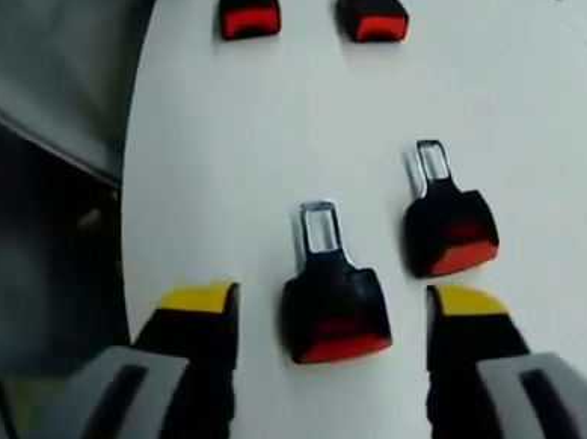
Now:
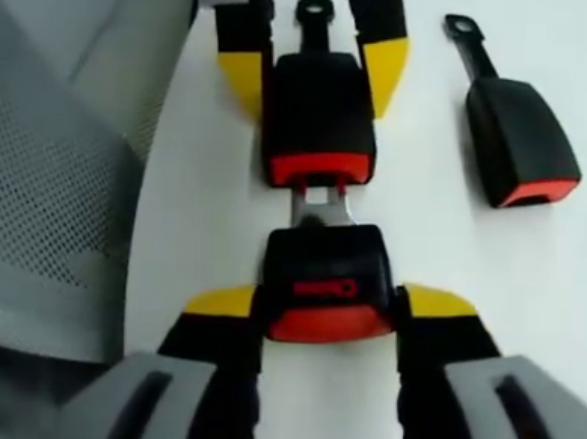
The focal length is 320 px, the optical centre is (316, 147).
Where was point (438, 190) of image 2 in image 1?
[319, 39]
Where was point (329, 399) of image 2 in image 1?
[263, 144]
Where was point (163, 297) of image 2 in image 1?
[157, 107]
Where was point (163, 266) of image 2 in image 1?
[157, 91]
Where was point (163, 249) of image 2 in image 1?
[157, 83]
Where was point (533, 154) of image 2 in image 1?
[372, 9]
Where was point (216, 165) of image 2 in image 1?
[188, 39]
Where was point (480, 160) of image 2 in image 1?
[345, 22]
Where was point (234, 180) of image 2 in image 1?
[199, 44]
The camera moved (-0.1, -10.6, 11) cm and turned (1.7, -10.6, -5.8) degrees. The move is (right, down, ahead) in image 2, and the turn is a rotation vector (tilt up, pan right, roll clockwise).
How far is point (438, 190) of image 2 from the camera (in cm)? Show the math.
In image 1: (319, 39)
Lens distortion: too large to triangulate
Depth by eye ≈ 15.5 cm
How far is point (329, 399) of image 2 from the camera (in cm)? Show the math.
In image 1: (263, 144)
Lens distortion: too large to triangulate
Depth by eye ≈ 10.6 cm
